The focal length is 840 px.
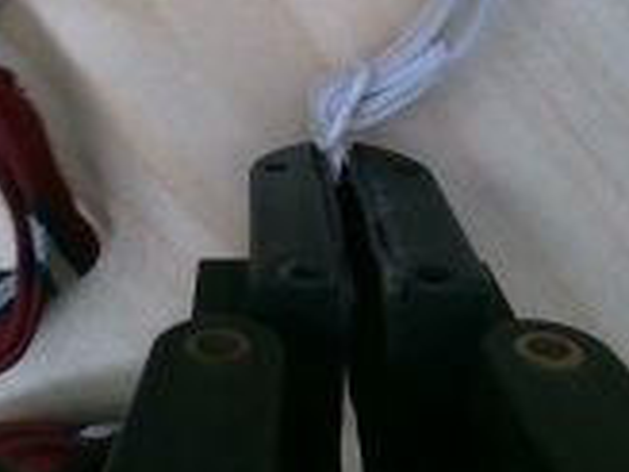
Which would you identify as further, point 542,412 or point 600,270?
point 600,270

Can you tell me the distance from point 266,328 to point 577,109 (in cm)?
6.6

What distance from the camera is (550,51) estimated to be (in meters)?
0.116

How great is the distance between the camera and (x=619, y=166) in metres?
0.119

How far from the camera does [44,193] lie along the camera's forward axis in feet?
0.354

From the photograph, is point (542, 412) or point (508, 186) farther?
point (508, 186)

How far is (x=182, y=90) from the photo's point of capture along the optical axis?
0.364ft

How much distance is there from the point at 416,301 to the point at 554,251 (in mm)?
53

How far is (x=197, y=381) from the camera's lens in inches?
2.58

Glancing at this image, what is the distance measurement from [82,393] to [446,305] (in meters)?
0.063

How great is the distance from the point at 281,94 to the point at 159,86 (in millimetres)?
17

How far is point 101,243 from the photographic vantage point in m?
0.113

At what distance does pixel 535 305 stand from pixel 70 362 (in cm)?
6.5

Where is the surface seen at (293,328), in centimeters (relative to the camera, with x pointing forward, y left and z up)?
(7.5, 0.2, -0.8)

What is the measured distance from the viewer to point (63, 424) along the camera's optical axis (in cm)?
11.5

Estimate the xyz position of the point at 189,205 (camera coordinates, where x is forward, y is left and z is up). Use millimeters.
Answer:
(114, 17, 4)

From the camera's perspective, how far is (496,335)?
0.073 metres

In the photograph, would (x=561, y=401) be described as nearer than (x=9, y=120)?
Yes

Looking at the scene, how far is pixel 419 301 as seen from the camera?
74mm

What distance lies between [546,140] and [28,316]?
0.075m

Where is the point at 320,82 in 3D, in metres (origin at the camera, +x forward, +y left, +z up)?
(0.109, -0.001, 0.020)
